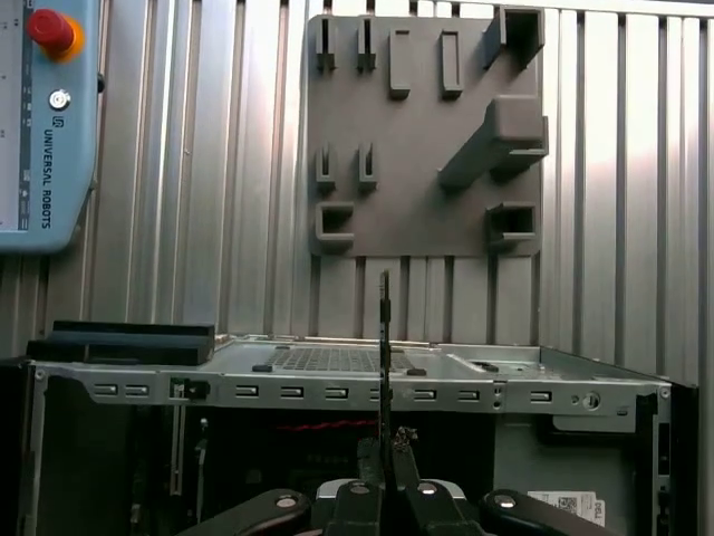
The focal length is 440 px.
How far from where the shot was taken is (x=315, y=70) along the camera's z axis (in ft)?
1.284

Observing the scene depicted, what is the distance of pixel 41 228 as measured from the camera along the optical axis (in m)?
0.347

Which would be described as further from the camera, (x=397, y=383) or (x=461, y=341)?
(x=461, y=341)

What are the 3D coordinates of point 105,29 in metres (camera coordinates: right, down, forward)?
(-0.224, -0.218, 0.391)

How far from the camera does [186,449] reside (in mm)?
355

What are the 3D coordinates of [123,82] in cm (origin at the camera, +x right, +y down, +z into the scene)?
(-20.7, -17.1, 38.9)

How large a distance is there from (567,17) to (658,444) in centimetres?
37.7

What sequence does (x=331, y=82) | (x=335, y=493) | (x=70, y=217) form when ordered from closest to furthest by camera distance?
(x=335, y=493) → (x=70, y=217) → (x=331, y=82)

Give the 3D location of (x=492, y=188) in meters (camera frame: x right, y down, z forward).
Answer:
(0.122, -0.076, 0.393)

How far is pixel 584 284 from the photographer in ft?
1.307

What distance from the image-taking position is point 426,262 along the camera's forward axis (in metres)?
0.395

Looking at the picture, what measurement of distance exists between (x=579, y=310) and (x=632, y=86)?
8.49 inches

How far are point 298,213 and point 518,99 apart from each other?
0.204 m

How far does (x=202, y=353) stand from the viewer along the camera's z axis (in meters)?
0.242

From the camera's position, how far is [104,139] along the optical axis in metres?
0.388

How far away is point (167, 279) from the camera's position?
385 millimetres

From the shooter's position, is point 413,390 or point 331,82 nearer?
point 413,390

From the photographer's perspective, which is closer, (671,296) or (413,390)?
(413,390)

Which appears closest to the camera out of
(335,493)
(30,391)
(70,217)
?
(335,493)

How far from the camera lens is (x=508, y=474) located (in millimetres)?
235

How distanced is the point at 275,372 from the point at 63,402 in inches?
5.71

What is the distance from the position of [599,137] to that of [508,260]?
14.4cm

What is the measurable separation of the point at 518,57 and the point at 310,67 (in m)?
0.188
